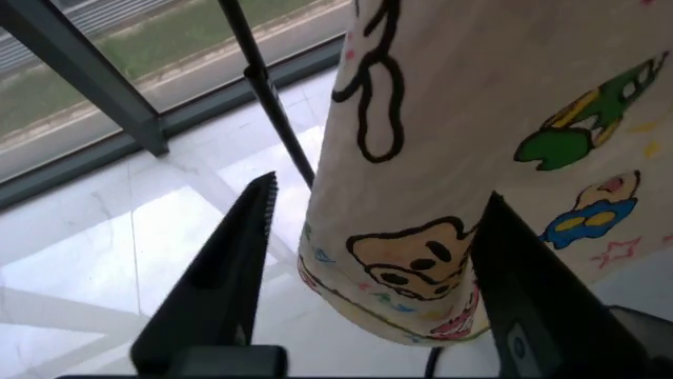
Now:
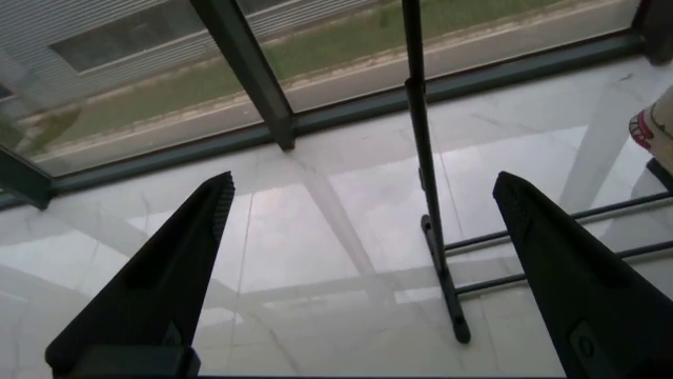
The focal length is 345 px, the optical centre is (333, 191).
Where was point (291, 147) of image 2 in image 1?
[165, 151]
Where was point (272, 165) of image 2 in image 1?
[148, 175]
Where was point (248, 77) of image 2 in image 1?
[87, 83]
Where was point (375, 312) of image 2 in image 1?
[289, 299]
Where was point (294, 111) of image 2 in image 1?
[159, 110]
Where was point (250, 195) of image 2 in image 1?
[130, 213]
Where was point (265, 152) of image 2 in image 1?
[136, 162]
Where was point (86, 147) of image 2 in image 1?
out of view
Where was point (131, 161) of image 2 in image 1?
out of view
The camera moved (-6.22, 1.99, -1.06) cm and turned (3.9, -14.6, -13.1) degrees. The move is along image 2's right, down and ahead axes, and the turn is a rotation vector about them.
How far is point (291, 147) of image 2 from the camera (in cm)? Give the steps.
In image 1: (165, 151)
Lens distortion: small
Corrected for the turn = (165, 151) rotated by (-3.9, 14.6, 13.1) degrees = (273, 153)
Shift in x = 273 - 291 = -18 px
Pixels from centre = 273 - 333 = -60 px
Depth = (focal length · move right - pixels from centre · move ahead) / shift = (345 · (-6.22) - (-60) · (-1.06)) / (-18) = (-2145.9 - 63.6) / (-18) = -2209.5 / (-18) = 122.8 cm
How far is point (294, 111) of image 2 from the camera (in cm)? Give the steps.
In image 1: (159, 110)
Lens distortion: small
Corrected for the turn = (159, 110) rotated by (-3.9, 14.6, 13.1) degrees = (277, 116)
Shift in x = 277 - 294 = -17 px
Pixels from centre = 277 - 333 = -56 px
Depth = (focal length · move right - pixels from centre · move ahead) / shift = (345 · (-6.22) - (-56) · (-1.06)) / (-17) = (-2145.9 - 59.36) / (-17) = -2205.26 / (-17) = 129.7 cm
